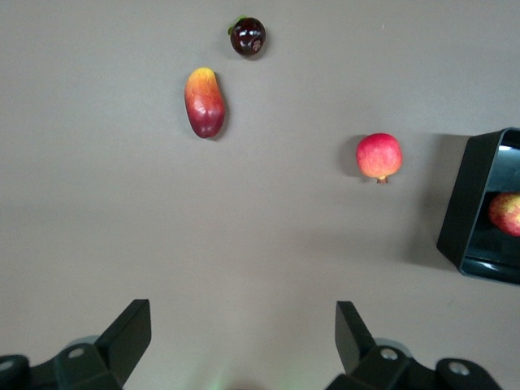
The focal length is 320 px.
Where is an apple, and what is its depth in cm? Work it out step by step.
Pixel: (504, 206)
Opposite edges: (503, 192), (503, 232)
Span in the image = 232 - 192 = 40 px
True span ≈ 6.9 cm
Distance = focal length × true span / span in the image = 320 × 6.9 / 40 = 55.2 cm
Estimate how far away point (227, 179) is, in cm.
61.7
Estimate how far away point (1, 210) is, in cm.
66.4
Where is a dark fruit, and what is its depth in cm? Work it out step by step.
Pixel: (246, 32)
Opposite edges: (230, 36), (265, 36)
Span in the image = 265 - 230 = 35 px
True span ≈ 5.9 cm
Distance = focal length × true span / span in the image = 320 × 5.9 / 35 = 53.9 cm
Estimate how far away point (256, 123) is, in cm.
59.4
